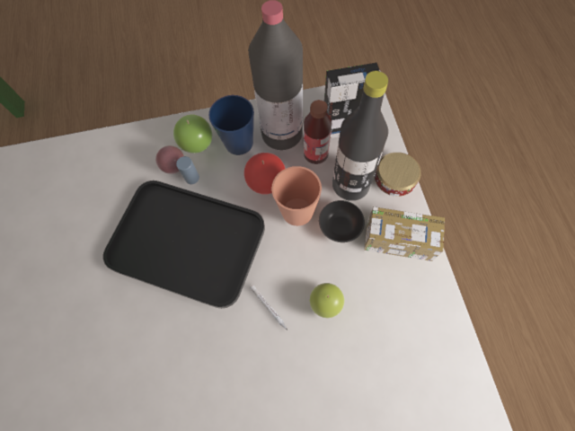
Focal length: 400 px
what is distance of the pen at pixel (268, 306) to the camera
roughly 28.1in

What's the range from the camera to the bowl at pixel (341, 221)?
roughly 30.6in

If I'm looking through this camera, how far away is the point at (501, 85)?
roughly 71.9in

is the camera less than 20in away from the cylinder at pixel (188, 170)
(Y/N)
N

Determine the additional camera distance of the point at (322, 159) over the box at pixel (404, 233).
roughly 4.8in

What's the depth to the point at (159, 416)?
roughly 26.0in

